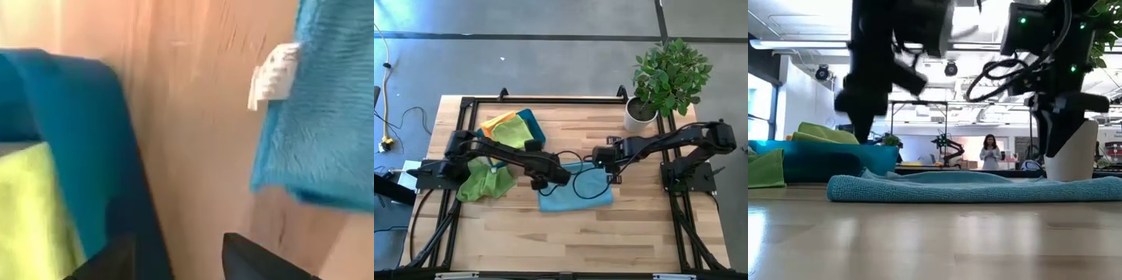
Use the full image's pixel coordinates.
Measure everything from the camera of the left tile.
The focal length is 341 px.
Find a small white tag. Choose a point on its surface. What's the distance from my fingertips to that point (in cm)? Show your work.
Where the fingertips would meet: at (185, 250), depth ≈ 11.0 cm
Small white tag: at (275, 71), depth ≈ 14.2 cm
Forward = object depth - fingertip depth = 14.2 - 11.0 = 3.2 cm
Right of the fingertips ≈ 4.1 cm
Down from the fingertips ≈ -6.9 cm
Straight-line distance = √(forward² + right² + down²) = √(3.2² + 4.1² + (-6.9)²) = 8.6 cm
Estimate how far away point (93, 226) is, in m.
0.159
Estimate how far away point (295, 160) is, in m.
0.151
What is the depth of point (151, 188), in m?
0.200
